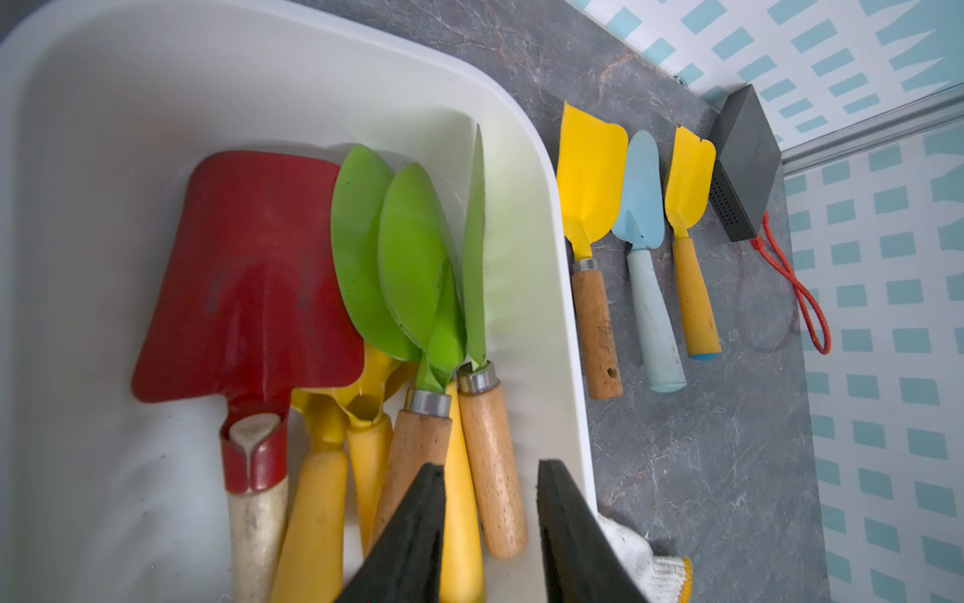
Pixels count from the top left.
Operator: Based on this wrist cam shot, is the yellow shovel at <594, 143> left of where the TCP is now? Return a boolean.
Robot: false
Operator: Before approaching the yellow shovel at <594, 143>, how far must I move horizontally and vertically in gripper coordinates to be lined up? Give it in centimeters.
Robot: right by 8cm, up by 7cm
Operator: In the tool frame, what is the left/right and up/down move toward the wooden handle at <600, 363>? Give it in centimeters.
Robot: right by 7cm, down by 5cm
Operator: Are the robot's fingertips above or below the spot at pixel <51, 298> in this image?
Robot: below
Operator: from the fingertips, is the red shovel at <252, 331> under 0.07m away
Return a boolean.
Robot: false
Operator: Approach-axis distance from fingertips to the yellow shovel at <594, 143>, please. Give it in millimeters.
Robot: 200mm
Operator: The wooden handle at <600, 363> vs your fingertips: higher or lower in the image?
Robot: higher
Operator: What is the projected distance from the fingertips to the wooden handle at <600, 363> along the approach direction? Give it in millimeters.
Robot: 110mm
